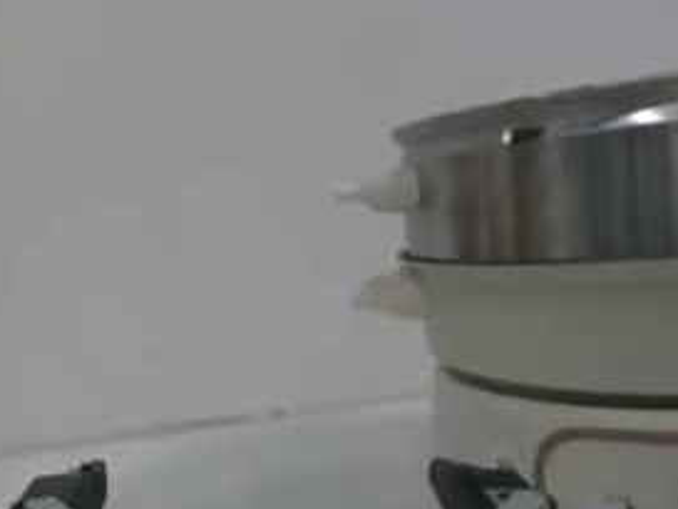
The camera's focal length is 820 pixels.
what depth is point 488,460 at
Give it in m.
0.412 m
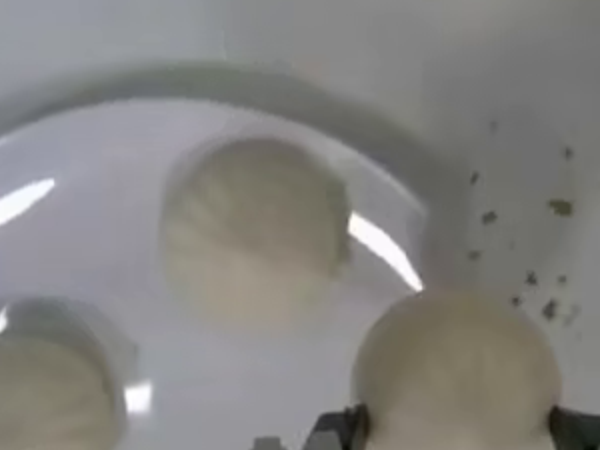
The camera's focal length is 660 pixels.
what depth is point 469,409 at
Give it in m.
0.221 m
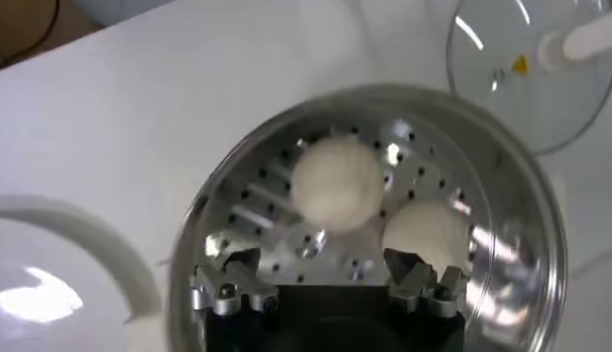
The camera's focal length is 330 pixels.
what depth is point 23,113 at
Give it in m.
0.364 m
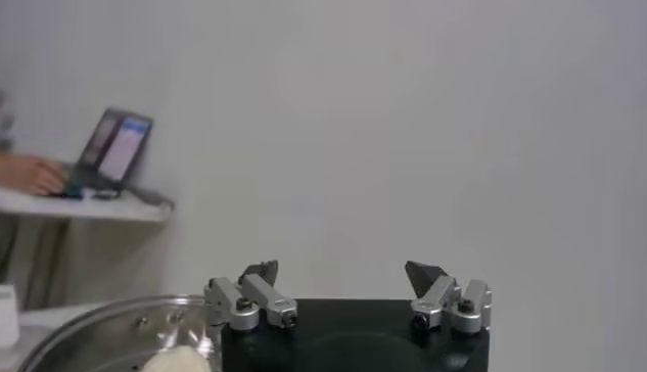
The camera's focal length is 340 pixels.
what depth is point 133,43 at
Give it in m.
1.023 m
